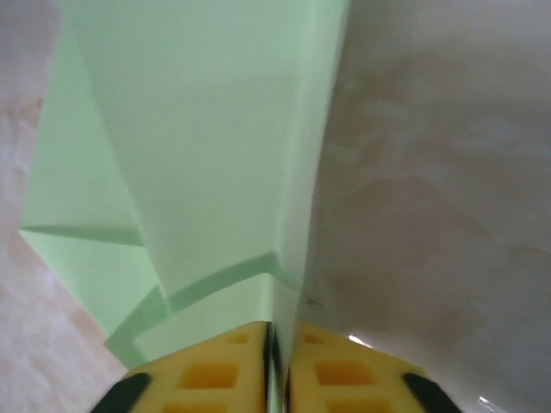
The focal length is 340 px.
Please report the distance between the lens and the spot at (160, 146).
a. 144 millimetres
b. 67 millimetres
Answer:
a
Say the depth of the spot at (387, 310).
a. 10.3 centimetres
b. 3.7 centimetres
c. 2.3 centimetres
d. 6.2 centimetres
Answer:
a
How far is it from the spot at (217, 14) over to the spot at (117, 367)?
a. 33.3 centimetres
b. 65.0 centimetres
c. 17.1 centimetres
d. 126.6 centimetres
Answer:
c
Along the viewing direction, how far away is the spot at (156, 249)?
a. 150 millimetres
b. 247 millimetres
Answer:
a
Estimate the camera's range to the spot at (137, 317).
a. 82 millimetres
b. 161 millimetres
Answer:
b
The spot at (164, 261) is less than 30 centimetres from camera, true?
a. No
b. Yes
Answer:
b
